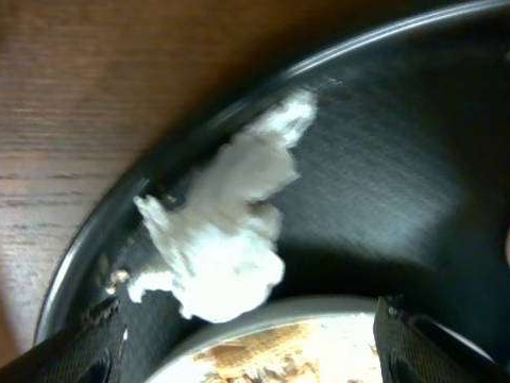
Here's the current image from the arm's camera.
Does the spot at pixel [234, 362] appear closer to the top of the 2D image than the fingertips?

No

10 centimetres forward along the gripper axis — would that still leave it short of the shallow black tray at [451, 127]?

No

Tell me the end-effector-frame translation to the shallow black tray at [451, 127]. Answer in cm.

6.9 right, 4.0 up, 4.6 forward

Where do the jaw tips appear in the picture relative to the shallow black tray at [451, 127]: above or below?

Below

